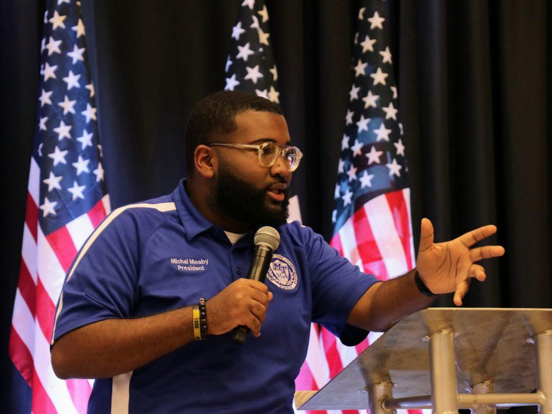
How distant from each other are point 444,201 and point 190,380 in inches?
156

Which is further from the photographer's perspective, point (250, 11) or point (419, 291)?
point (250, 11)

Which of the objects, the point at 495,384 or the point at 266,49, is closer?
the point at 495,384

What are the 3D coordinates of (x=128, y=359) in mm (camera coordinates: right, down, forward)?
(-394, 407, 3839)

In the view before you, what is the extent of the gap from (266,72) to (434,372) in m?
4.01

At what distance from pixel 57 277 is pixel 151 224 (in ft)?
6.31

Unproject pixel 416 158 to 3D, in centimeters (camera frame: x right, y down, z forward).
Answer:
(78, -27, 801)

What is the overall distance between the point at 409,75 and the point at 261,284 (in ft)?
14.4

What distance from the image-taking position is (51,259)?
20.7 ft

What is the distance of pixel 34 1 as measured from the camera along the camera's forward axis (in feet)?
22.6

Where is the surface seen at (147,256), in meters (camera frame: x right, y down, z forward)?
(-0.38, 0.15, 4.27)

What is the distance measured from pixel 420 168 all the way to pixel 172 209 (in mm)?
3562

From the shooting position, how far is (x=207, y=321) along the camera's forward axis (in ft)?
12.5

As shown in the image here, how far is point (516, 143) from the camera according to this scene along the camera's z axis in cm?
802

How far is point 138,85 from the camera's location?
7316 mm

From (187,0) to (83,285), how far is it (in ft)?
12.4

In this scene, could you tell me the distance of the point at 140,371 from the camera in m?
4.08

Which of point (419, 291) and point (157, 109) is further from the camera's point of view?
point (157, 109)

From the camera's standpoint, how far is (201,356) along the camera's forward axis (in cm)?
408

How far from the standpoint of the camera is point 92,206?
6592 millimetres

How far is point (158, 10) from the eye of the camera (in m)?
7.50
